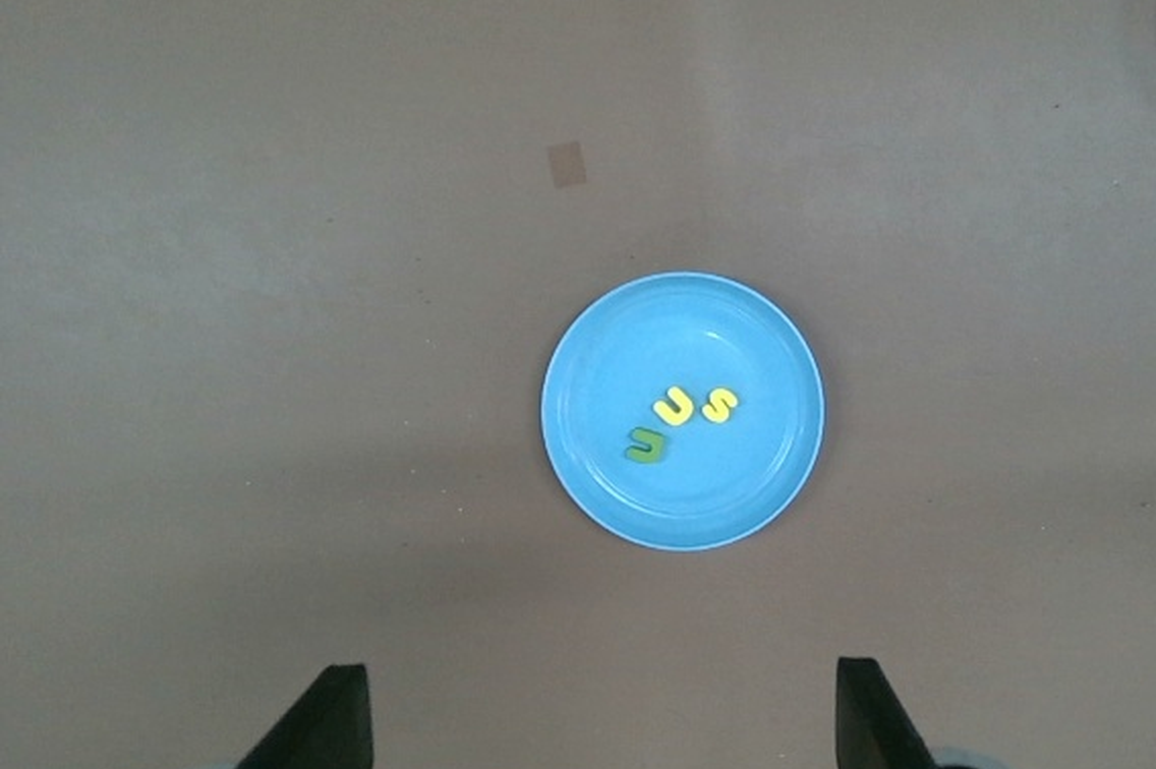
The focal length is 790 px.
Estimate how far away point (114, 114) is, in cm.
56.2
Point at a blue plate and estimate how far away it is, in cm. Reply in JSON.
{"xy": [703, 483], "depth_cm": 57.8}
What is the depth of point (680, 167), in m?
0.558
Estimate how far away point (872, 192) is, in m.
0.557
